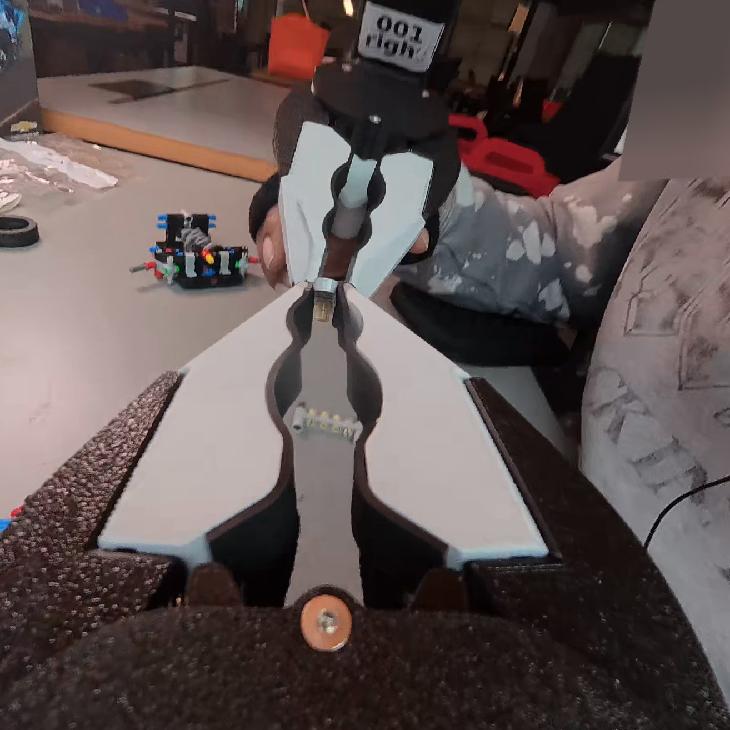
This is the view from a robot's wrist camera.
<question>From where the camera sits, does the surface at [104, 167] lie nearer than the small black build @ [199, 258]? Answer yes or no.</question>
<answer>No.</answer>
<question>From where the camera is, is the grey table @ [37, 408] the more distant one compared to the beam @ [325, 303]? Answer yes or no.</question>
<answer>Yes.</answer>
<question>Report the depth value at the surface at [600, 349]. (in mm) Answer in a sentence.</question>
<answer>Along the camera's viewing axis, the surface at [600, 349] is 314 millimeters out.</answer>
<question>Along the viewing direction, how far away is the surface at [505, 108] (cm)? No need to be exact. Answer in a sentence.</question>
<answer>Seen from the camera, the surface at [505, 108] lies at a depth of 427 centimeters.</answer>
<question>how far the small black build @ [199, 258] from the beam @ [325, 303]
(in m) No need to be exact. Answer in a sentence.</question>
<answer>From the small black build @ [199, 258] to the beam @ [325, 303] it is 0.28 meters.</answer>
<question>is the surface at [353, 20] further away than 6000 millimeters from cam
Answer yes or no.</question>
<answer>No.</answer>
